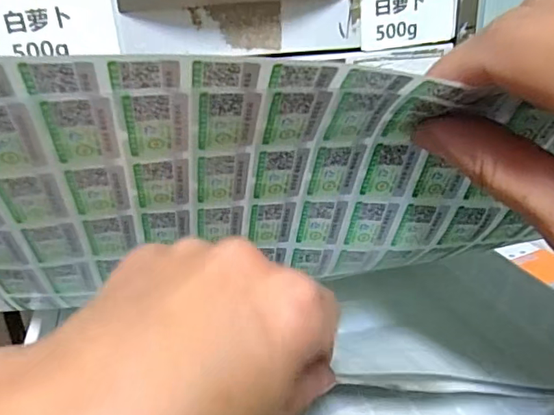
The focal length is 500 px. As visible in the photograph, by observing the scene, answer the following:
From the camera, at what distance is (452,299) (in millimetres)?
299

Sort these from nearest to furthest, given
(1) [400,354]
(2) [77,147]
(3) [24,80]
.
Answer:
(3) [24,80]
(2) [77,147]
(1) [400,354]

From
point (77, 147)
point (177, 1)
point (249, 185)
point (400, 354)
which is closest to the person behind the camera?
point (77, 147)

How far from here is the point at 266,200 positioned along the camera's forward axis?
0.596 ft

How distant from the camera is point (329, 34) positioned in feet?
0.961

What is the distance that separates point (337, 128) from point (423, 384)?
122 millimetres

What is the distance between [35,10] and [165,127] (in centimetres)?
15.3

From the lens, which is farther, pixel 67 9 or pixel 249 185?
pixel 67 9

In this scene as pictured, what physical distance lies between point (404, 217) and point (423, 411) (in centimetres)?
9.9

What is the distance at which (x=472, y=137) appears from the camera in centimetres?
14.5

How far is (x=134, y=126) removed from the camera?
137 millimetres

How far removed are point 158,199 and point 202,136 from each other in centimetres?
3.4

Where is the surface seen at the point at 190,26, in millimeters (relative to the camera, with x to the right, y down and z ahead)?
(-48, -99, 275)

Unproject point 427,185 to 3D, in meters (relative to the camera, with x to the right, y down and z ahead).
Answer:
(0.055, -0.008, 0.186)

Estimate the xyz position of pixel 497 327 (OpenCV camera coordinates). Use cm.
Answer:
(11.7, 6.5, 26.9)

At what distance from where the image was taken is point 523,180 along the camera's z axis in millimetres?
135

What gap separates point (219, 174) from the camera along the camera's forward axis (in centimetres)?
16.5

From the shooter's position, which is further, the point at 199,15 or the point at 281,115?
the point at 199,15

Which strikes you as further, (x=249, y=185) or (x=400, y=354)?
(x=400, y=354)

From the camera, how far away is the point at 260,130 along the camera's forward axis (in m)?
0.149

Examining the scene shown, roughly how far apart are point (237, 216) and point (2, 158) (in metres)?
0.081

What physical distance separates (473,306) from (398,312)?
42 mm

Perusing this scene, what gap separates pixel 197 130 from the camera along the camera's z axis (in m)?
0.144
